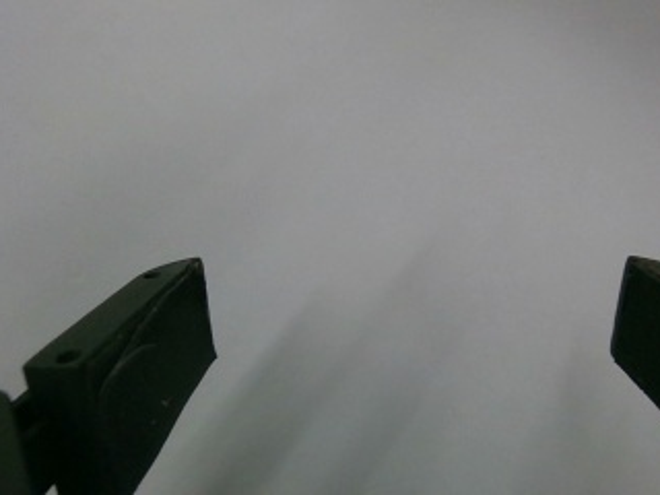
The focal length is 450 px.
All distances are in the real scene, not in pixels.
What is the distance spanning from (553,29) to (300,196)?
0.166 metres

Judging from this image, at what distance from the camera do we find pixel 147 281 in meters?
0.081

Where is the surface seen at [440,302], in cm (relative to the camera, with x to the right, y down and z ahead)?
(3.7, 1.8, 14.8)

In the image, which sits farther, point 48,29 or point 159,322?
point 48,29

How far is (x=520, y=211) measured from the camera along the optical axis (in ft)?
0.547

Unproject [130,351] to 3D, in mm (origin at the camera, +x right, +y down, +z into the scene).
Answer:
(-29, 15, 68)

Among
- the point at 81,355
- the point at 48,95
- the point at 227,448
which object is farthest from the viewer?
the point at 48,95

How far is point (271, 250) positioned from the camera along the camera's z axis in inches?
5.99

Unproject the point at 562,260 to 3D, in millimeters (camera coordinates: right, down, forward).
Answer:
(85, 5, 158)

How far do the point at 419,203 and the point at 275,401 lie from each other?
0.086 metres

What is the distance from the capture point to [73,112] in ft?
0.564

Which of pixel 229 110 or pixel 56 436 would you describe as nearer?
pixel 56 436

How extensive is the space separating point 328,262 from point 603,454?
0.340ft

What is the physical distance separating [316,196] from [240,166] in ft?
0.100

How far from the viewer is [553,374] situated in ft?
0.455

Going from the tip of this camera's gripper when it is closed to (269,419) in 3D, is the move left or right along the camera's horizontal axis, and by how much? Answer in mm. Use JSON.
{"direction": "left", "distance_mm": 36}

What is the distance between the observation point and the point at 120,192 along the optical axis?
0.158 meters

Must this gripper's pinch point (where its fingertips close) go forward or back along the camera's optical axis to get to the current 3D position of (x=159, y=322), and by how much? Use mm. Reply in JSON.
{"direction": "back", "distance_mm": 37}

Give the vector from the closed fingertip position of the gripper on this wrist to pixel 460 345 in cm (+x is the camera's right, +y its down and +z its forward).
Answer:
(2.3, 2.4, 2.9)

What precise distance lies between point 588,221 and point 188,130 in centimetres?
15.7

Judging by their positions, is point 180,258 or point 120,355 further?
point 180,258

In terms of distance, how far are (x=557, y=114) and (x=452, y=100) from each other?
49mm

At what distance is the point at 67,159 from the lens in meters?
0.162

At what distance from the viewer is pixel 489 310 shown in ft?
0.483

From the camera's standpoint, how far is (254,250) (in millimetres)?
152

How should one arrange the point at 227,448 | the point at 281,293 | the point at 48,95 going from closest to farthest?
the point at 227,448
the point at 281,293
the point at 48,95

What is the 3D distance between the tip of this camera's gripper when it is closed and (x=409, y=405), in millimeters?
44
